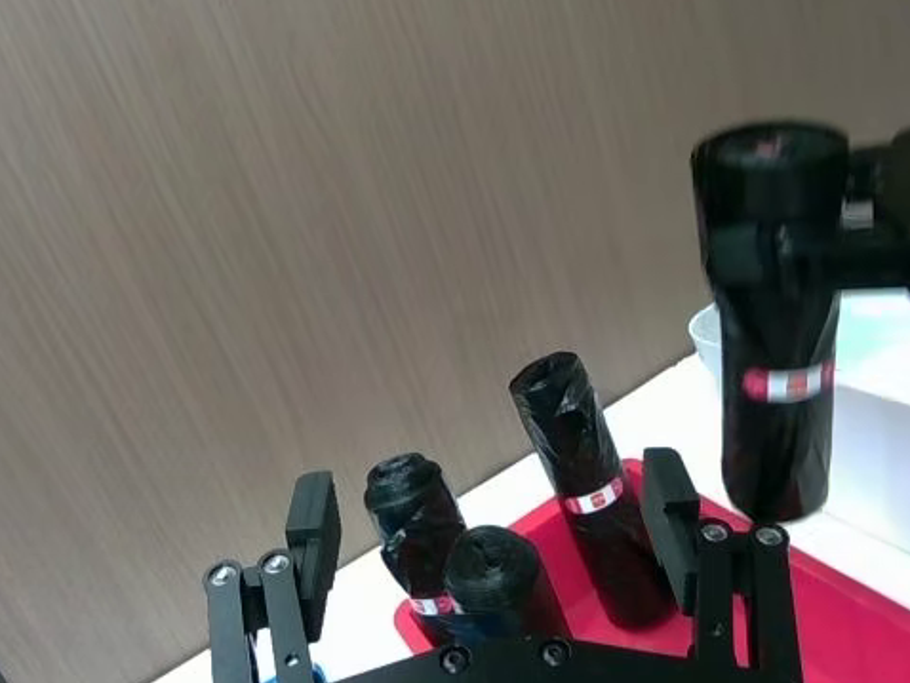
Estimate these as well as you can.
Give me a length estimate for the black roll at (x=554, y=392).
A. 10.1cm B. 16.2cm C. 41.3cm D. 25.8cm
B
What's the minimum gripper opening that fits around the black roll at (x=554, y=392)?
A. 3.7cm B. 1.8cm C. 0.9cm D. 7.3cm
A
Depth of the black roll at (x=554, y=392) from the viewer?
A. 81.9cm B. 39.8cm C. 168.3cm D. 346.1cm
B
